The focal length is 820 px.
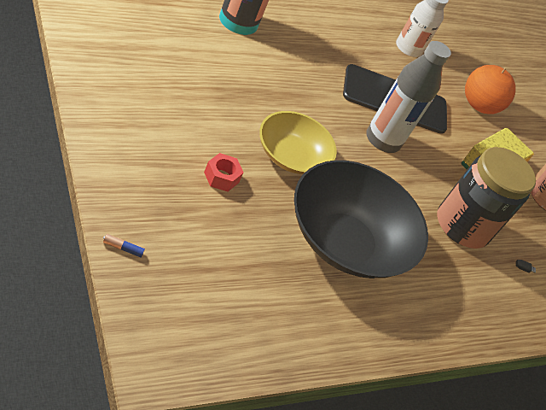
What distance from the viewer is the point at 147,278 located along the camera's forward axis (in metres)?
0.863

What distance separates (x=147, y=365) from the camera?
2.629 ft

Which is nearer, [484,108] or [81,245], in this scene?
[81,245]

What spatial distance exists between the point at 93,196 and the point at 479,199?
17.95 inches

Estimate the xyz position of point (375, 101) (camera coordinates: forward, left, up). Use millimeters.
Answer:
(1165, -147, 148)

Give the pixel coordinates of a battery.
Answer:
(124, 245)

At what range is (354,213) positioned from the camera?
1.016 metres

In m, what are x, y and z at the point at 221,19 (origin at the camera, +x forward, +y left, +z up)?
(1.173, 0.074, 0.266)

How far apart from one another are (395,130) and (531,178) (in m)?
0.190

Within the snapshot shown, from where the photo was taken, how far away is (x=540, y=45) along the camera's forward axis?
142.7cm

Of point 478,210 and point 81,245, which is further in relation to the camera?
point 478,210

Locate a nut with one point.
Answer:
[227,166]

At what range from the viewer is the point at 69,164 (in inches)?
36.54

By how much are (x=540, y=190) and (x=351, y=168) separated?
0.303 meters

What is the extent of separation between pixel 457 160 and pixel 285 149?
26.8cm

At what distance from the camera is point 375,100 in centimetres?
116.6

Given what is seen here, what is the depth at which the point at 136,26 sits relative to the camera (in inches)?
43.68

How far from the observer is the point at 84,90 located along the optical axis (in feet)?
3.293
